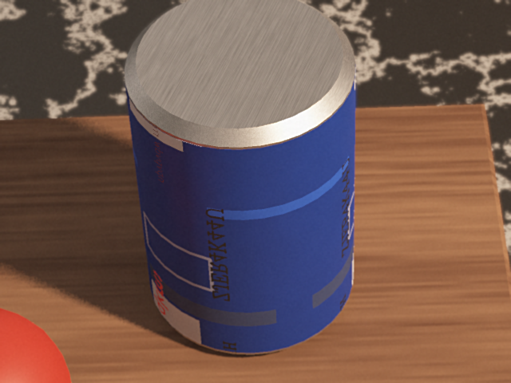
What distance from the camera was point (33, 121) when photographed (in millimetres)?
667

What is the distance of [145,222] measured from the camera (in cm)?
56.1

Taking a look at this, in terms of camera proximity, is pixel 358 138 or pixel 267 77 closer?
pixel 267 77

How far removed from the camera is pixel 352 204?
563 mm

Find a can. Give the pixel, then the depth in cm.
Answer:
(245, 169), 50.9 cm

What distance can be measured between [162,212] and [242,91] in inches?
2.10

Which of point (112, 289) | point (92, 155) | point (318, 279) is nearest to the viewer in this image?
point (318, 279)

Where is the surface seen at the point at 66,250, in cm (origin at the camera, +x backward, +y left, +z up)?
(-61.8, 7.1, -2.2)

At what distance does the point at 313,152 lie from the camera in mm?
515

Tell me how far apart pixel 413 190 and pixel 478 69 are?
0.985 meters

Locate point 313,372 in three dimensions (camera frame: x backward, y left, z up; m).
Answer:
(-0.575, -0.020, -0.063)

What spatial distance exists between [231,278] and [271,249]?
19 mm

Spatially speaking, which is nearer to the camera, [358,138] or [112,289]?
[112,289]

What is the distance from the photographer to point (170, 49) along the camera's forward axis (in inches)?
20.80

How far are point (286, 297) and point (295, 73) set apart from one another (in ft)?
0.270

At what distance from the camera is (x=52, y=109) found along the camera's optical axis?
158.1 cm

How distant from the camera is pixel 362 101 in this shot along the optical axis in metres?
1.573

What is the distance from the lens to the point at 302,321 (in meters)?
0.570
